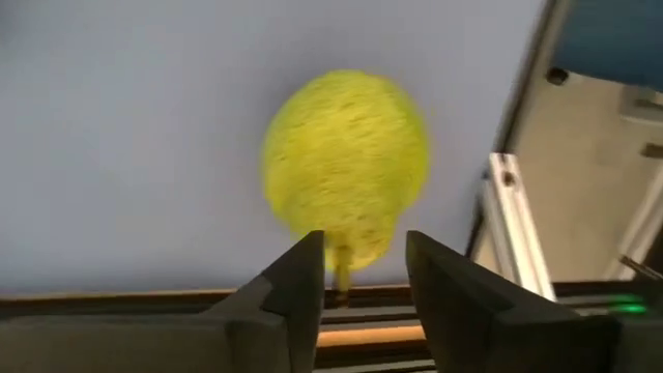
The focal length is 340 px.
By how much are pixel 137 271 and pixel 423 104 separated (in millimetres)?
205

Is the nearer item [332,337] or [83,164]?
[83,164]

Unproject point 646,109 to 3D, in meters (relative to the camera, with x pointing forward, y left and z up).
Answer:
(0.702, -0.661, 0.170)

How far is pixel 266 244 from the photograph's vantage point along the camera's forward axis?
22.0 cm

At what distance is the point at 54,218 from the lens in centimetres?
18.2

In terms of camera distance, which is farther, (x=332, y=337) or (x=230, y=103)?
(x=332, y=337)

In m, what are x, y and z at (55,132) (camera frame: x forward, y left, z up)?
(0.165, 0.139, 0.029)

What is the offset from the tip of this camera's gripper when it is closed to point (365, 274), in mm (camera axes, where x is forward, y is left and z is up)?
(139, -13, -43)

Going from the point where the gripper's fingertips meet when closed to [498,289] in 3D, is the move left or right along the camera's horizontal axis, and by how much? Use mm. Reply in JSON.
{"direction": "right", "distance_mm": 23}

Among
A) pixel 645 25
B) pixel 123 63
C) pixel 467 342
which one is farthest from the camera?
pixel 645 25

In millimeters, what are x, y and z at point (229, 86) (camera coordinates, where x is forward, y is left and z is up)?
(175, 55, 54)

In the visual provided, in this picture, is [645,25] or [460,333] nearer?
[460,333]

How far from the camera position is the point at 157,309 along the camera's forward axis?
0.677ft

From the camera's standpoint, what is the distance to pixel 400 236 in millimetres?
242

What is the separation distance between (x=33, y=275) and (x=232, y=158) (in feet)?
0.440

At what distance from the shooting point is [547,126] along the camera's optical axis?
1146 millimetres

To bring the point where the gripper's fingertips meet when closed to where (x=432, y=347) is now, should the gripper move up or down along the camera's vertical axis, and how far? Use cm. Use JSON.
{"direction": "down", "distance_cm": 2.1}

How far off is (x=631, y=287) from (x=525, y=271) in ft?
0.814

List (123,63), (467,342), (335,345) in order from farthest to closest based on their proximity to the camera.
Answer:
1. (335,345)
2. (123,63)
3. (467,342)

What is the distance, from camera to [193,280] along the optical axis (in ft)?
0.716

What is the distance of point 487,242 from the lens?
0.242 m

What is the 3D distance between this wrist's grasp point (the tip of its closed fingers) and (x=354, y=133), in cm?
4.5

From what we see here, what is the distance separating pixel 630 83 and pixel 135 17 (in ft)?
2.380

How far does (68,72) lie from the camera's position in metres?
0.156

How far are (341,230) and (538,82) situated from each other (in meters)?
0.180

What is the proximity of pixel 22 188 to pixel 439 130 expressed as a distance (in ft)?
0.774

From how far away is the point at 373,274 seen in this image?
25.1 cm
